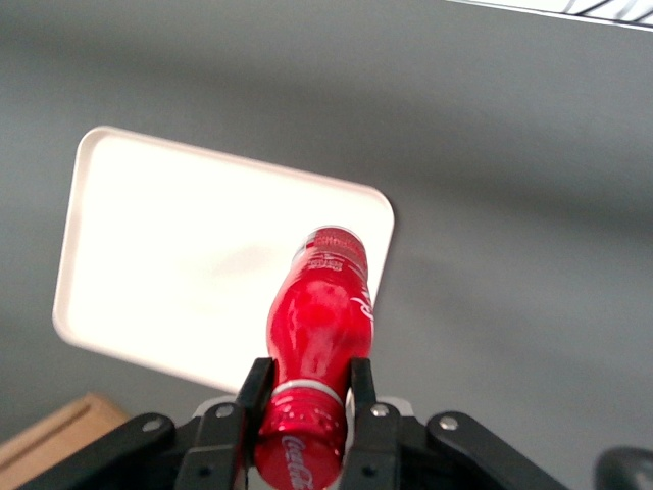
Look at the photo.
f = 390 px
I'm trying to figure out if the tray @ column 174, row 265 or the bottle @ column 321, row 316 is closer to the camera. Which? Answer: the bottle
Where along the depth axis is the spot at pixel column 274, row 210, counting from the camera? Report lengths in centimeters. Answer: 44.1 centimeters
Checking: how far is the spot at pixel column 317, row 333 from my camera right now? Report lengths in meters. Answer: 0.146 meters
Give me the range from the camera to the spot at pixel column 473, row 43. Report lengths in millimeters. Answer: 407 millimeters
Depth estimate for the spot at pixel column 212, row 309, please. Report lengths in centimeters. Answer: 45.8 centimeters
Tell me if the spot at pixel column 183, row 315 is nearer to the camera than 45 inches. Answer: yes
